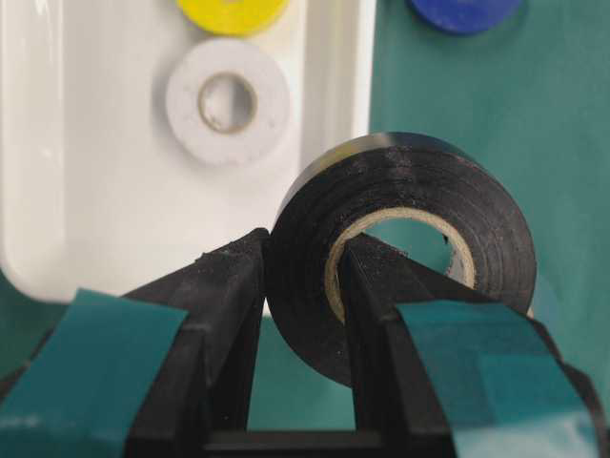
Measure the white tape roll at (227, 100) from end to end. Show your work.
Real size ≈ 7.5 cm
Opposite edges: (227, 38), (227, 162)
Size in the image = 162 - 38 = 124 px
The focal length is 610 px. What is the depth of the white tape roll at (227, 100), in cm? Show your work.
Distance from the camera = focal length · real size / size in the image = 610 · 7.5 / 124 = 36.9 cm
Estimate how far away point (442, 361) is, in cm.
8.6
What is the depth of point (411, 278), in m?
0.116
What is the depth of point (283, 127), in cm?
37.3
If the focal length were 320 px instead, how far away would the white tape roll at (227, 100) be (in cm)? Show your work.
Distance from the camera = focal length · real size / size in the image = 320 · 7.5 / 124 = 19.4 cm
